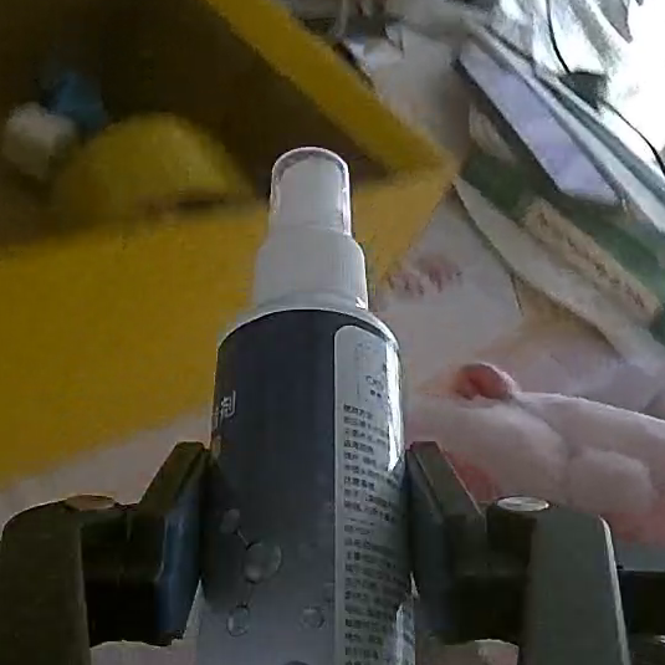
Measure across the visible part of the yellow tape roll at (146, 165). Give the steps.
Physical size: about 7.1 cm
Edges: (54, 184), (225, 151)
Size in the image = sqrt((225 - 54)^2 + (184 - 151)^2) = 174 px
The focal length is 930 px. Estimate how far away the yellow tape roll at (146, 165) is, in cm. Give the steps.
Distance = focal length * physical size / size in the image = 930 * 7.1 / 174 = 37.9 cm
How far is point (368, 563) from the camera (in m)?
0.117
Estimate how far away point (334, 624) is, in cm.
11.0
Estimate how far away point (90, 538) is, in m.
0.098
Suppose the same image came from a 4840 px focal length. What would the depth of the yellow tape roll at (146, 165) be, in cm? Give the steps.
Distance = focal length * physical size / size in the image = 4840 * 7.1 / 174 = 197.5 cm
